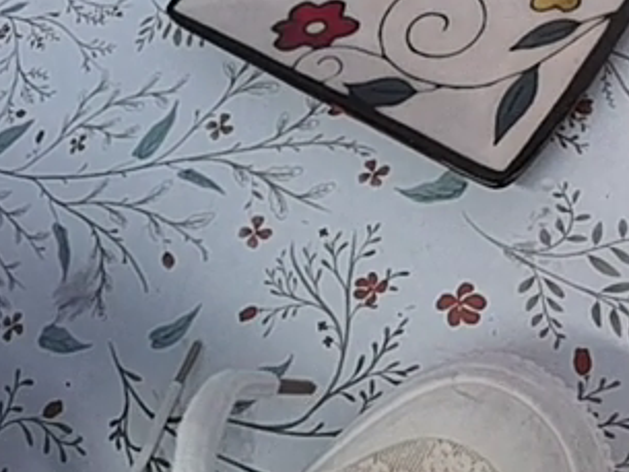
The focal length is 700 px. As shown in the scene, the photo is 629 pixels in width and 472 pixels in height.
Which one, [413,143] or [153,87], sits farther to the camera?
[153,87]

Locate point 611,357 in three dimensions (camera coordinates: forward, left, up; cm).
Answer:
(22.1, -10.0, -4.0)

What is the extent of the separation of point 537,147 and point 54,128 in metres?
0.26

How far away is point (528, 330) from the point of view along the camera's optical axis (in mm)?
235

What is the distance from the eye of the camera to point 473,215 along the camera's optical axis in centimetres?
26.1

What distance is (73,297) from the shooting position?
12.30 inches

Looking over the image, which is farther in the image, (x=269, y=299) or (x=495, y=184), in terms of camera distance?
(x=269, y=299)

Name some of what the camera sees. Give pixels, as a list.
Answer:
- lace (201,466)

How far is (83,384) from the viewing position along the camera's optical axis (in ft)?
0.95

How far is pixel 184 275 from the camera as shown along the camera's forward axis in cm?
29.5

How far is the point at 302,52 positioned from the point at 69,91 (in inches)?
6.08

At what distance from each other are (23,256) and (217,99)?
0.13 metres

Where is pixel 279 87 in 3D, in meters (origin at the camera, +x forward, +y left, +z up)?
(0.323, 0.016, 0.069)

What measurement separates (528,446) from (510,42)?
17.1 centimetres

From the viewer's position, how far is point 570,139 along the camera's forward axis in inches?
10.22

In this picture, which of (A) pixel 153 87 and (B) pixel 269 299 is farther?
(A) pixel 153 87

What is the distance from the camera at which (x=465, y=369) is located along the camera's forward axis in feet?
0.62

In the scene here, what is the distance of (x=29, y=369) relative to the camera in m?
0.30
